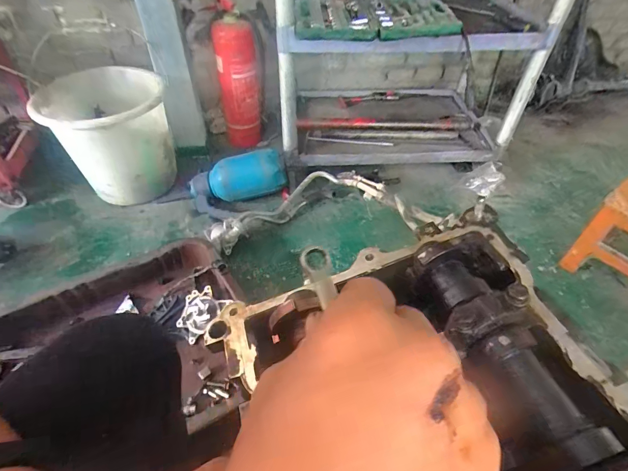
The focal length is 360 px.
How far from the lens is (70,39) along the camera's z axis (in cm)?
101.0

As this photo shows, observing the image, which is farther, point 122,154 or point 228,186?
point 228,186

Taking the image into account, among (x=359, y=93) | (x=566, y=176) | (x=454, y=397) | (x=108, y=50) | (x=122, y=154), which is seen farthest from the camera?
(x=359, y=93)

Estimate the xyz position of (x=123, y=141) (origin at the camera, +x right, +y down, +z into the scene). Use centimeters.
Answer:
(-47.0, -23.2, 88.0)

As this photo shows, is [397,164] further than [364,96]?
No

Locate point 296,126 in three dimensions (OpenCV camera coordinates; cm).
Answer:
(-5.3, -33.5, 110.0)

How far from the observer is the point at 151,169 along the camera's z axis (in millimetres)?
977

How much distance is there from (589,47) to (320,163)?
115.8cm

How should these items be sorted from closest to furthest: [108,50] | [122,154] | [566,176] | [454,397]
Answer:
1. [454,397]
2. [122,154]
3. [108,50]
4. [566,176]

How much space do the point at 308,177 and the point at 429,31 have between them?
18.94 inches

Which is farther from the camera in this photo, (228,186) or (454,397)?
(228,186)

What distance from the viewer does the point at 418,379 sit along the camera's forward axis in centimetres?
10.4

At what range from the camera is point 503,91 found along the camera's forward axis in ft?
4.914

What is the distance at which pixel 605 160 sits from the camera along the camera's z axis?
3.873 ft

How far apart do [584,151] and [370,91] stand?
76.3cm

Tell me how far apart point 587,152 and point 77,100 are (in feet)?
5.322

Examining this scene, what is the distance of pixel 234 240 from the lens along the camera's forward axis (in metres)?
0.925

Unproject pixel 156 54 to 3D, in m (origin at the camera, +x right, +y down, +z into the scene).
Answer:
(-0.420, -0.484, 0.951)

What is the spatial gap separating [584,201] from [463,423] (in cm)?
123.3

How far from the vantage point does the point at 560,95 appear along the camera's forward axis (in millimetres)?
1345

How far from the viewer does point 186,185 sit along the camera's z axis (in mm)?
1053

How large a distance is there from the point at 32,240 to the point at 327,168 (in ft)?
2.773

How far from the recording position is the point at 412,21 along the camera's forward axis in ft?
2.854
